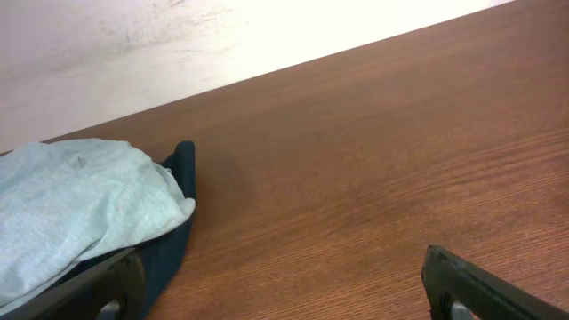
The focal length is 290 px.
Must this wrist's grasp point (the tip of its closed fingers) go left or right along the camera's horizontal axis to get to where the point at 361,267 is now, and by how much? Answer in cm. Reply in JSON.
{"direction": "right", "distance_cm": 6.6}

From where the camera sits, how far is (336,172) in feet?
1.12

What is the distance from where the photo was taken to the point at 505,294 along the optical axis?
6.3cm

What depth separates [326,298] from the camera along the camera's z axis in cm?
23.2

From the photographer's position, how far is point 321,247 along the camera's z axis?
269 mm

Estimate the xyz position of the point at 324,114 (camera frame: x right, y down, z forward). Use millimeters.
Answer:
(61, -71, 441)

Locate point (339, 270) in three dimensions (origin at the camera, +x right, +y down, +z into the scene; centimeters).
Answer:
(4.6, 9.5, 24.8)

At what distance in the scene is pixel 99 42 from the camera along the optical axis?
510 mm

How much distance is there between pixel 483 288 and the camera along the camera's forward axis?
0.222 ft

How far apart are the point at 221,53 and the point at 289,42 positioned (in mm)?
136

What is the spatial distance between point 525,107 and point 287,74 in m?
0.38

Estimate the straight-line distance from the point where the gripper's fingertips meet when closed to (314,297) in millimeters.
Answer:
162

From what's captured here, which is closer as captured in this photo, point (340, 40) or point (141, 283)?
point (141, 283)

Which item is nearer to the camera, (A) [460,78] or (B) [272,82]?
(A) [460,78]

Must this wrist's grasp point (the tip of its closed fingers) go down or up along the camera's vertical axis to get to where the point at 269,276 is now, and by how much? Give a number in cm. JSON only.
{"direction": "down", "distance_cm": 7.0}

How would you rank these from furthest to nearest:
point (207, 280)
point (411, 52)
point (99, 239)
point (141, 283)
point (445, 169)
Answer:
point (411, 52) → point (445, 169) → point (207, 280) → point (99, 239) → point (141, 283)

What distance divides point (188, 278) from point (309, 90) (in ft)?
1.18

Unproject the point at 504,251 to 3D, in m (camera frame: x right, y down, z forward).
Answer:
(0.177, 0.073, 0.230)

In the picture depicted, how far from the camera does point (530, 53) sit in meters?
0.45

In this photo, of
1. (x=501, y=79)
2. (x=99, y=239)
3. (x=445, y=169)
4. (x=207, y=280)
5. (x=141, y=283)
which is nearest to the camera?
(x=141, y=283)

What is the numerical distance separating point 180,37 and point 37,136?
370mm

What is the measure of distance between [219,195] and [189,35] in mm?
343

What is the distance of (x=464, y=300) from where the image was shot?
0.07 m

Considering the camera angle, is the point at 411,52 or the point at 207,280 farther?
the point at 411,52

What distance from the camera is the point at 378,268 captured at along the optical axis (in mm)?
242

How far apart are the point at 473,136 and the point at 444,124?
0.122ft

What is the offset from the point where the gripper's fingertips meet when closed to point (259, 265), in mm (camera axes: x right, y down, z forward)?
(-23, 64, 173)
